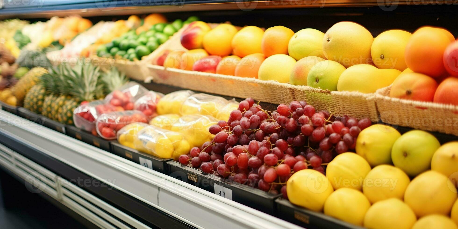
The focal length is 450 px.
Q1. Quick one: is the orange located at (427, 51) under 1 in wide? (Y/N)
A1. N

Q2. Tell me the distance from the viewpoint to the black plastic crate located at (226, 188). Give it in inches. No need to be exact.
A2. Its depth is about 34 in.

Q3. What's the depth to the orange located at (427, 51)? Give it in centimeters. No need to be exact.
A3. That's 76 cm.

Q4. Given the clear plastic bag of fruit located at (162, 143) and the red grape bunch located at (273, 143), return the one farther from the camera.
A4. It would be the clear plastic bag of fruit.

